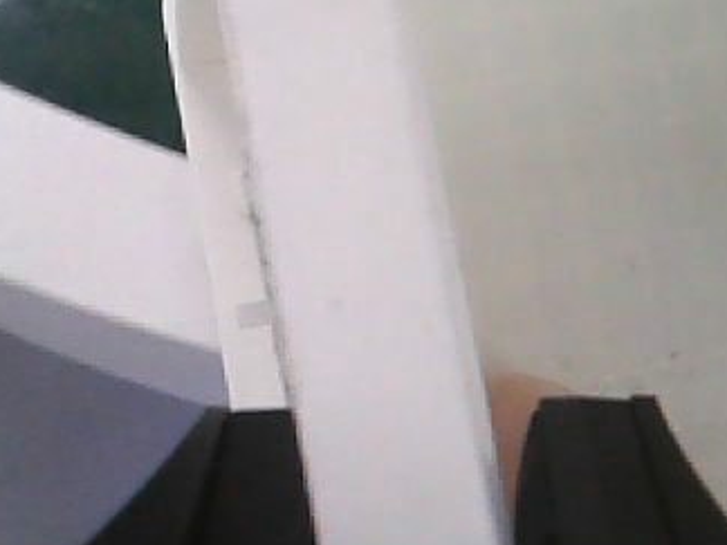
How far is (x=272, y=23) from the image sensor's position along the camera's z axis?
0.091 metres

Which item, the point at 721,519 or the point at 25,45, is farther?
the point at 25,45

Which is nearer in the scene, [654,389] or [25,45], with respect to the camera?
[654,389]

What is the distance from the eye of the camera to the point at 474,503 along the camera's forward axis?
0.086m

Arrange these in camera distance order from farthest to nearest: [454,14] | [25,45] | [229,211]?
[25,45]
[454,14]
[229,211]

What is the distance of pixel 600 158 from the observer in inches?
13.33

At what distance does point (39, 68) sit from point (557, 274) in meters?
0.181

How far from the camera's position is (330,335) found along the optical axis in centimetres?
8.9

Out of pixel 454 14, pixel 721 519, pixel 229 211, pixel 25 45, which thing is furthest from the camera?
pixel 25 45

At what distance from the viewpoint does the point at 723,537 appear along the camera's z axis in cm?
9.2

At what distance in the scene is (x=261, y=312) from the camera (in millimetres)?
232

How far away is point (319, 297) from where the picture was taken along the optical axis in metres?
0.089

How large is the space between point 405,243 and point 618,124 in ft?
0.869

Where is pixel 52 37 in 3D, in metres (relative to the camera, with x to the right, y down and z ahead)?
(-0.102, -0.078, 0.368)

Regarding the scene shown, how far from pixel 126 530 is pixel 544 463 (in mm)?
36

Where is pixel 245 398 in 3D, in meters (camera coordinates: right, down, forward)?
(-0.023, 0.025, 0.225)

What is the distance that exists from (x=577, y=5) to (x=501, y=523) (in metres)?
0.274

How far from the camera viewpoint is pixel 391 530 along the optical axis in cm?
8.5

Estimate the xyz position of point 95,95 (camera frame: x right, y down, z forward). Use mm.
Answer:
(-89, -59, 370)

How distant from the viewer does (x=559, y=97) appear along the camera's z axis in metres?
0.336

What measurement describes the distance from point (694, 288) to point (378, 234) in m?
0.271

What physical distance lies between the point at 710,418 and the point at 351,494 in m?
0.274
